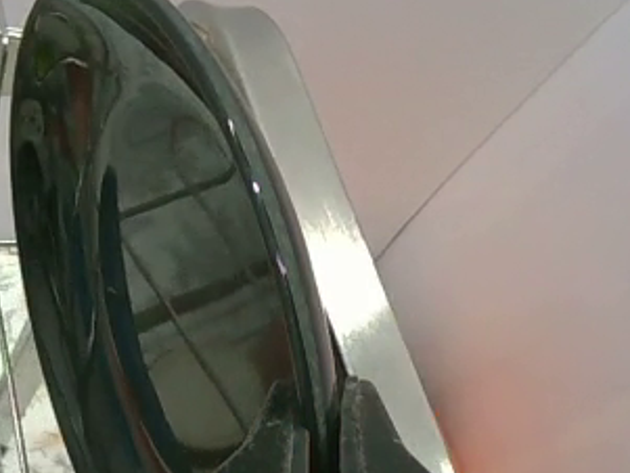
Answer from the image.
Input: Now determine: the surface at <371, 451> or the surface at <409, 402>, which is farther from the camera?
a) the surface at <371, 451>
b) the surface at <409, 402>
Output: b
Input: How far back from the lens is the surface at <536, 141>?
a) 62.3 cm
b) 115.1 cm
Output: a
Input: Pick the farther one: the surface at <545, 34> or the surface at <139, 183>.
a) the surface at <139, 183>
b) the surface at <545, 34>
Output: b
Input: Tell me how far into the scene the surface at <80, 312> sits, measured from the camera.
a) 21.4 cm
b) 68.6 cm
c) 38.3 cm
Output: a
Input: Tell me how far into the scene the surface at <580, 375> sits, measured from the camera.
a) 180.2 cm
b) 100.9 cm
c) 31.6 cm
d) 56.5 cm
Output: d
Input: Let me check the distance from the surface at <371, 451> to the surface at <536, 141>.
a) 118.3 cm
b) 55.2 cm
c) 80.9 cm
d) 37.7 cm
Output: b
